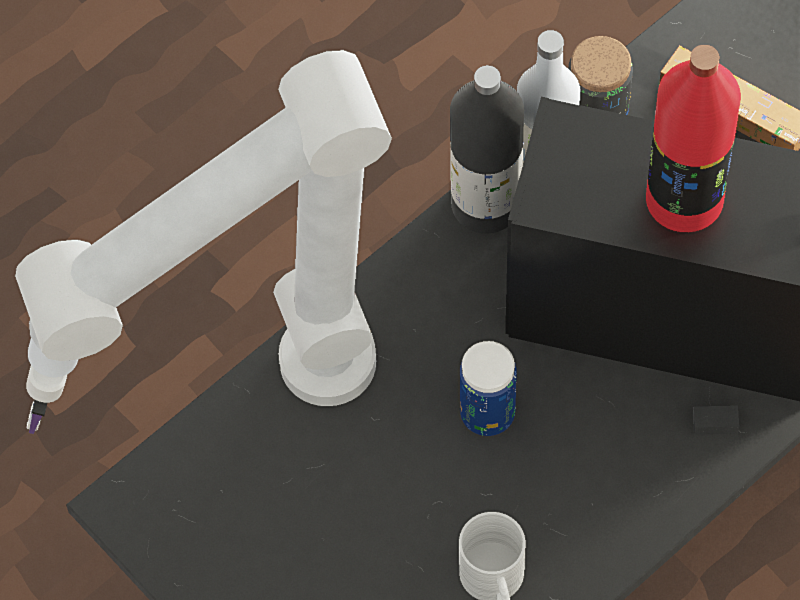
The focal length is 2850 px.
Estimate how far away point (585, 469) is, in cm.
342.1
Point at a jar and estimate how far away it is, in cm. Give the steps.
Pixel: (487, 388)
Edges: (460, 388), (515, 388)
Apparent size = 515 - 460 = 55 px
Real size ~ 6.4 cm
Distance from the camera = focal length * real size / apparent size = 2850 * 6.4 / 55 = 331.6 cm
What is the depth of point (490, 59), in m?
4.441
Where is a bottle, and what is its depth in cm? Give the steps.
Pixel: (485, 151)
Edges: (450, 150), (522, 150)
Apparent size = 522 - 450 = 72 px
Real size ~ 8.6 cm
Distance from the camera = focal length * real size / apparent size = 2850 * 8.6 / 72 = 340.4 cm
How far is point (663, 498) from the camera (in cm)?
340.2
